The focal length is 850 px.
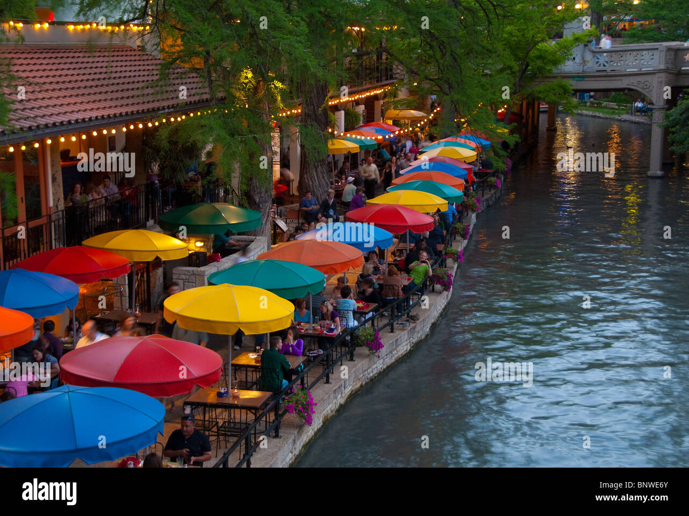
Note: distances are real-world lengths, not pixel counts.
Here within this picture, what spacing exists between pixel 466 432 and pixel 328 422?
2.23 m

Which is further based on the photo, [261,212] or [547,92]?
[547,92]

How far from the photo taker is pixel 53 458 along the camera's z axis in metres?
7.91

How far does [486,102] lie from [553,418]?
18.7 meters

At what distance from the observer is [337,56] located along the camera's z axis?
22047 mm

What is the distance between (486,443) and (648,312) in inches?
363

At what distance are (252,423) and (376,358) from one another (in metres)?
5.22

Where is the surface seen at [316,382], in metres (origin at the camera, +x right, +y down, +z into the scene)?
(-0.45, 2.00, 13.55)

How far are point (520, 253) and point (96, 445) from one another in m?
20.6

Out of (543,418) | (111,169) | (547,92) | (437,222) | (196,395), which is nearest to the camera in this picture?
(196,395)

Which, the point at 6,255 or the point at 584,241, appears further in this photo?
the point at 584,241

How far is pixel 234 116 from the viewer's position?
17.0 metres

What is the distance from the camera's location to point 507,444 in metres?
13.2

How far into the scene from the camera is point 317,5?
779 inches

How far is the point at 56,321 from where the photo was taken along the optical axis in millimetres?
15003

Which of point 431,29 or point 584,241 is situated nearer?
point 431,29

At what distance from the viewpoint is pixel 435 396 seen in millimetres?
15179

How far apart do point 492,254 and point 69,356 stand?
61.0ft

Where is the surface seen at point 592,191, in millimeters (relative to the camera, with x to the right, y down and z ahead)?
(11508, -3111, 39430)

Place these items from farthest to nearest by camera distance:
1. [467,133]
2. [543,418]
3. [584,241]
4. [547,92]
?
[547,92], [467,133], [584,241], [543,418]

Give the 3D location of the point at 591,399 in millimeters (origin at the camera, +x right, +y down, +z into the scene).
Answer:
(4415, 2532, 15161)

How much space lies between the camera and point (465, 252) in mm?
27138

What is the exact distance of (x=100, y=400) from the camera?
28.0 feet
